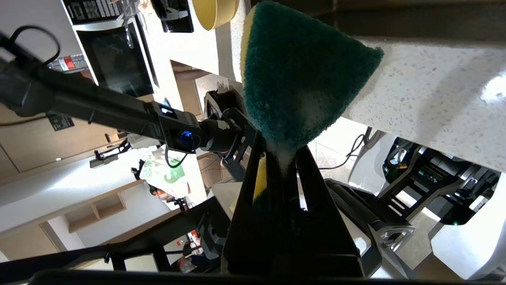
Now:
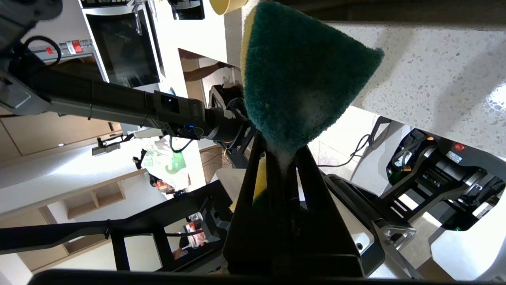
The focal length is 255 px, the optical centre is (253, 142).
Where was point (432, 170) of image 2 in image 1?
[427, 166]
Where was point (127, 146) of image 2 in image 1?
[124, 157]
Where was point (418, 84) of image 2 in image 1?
[400, 96]
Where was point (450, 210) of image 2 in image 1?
[448, 205]
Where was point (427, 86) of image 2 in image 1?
[409, 98]
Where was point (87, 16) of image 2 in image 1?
[78, 32]
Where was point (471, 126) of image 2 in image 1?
[451, 136]
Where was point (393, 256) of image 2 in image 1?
[390, 258]
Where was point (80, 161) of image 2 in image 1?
[79, 175]
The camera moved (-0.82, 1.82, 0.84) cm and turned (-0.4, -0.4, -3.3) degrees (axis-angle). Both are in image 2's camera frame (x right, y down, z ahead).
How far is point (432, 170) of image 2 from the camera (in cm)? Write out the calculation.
Match in image 1: (427, 166)
Lens distortion: small
With the camera's turn undone = (427, 166) rotated by (0.4, 0.4, 3.3) degrees = (428, 174)
Parallax in x = 428 − 432 = -4 px, too small to triangulate
Estimated depth ≈ 90.4 cm
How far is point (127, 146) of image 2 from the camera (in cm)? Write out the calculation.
Match in image 1: (124, 157)
Lens distortion: small
With the camera's turn undone = (124, 157) rotated by (0.4, 0.4, 3.3) degrees = (126, 148)
Parallax in y = 148 − 146 = 2 px, too small to triangulate
Estimated depth ≈ 319.4 cm
